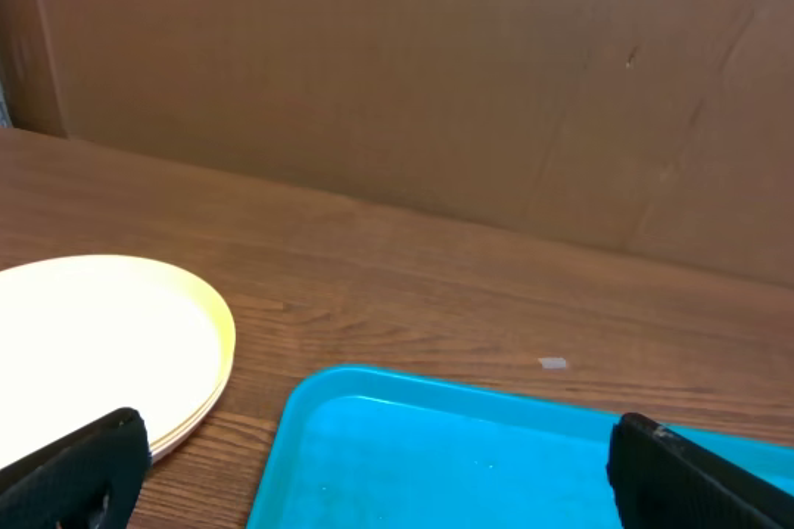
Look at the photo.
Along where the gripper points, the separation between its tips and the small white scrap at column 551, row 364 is 25.1 centimeters.
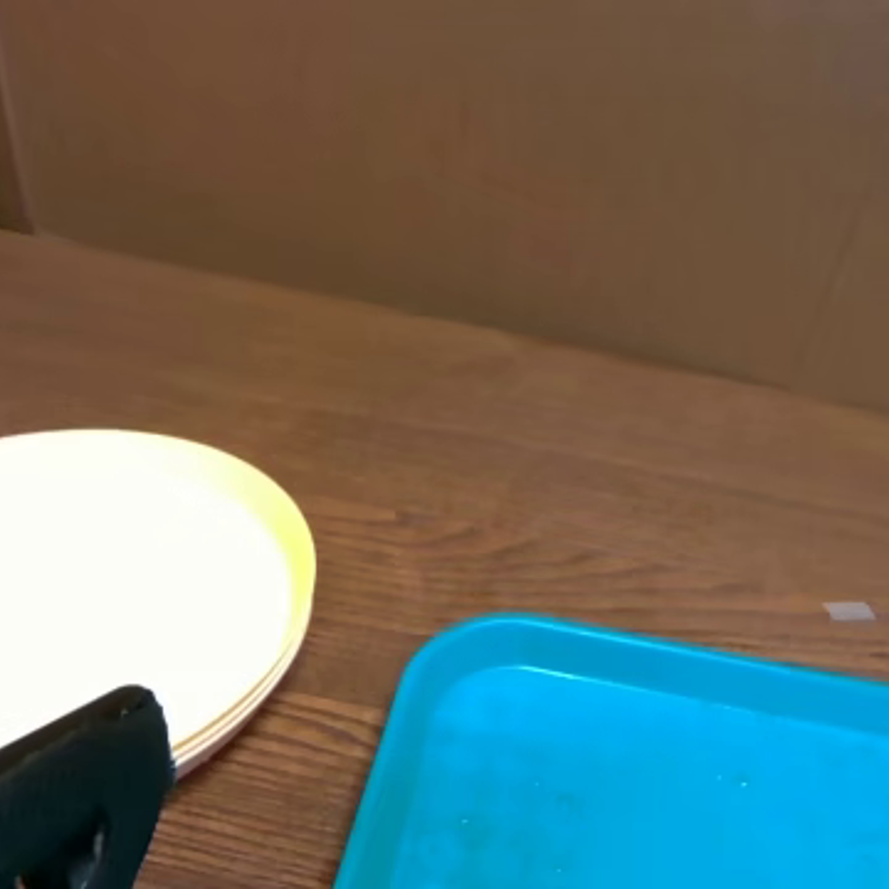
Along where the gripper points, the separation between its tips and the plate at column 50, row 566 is 19.2 centimeters.
